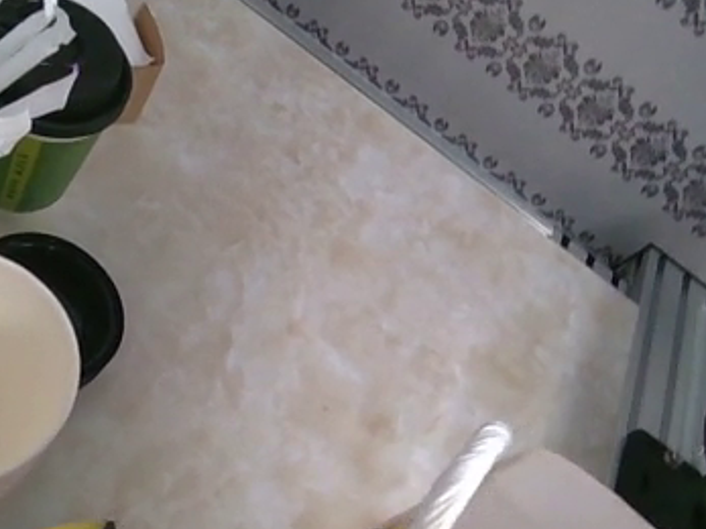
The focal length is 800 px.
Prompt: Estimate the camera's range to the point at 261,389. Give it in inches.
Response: 19.5

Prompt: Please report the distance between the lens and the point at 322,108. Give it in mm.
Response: 661

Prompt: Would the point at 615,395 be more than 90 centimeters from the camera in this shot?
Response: No

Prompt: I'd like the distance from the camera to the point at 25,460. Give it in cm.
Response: 24.8

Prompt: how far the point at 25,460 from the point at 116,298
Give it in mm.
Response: 198

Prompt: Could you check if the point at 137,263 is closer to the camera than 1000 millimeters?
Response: Yes

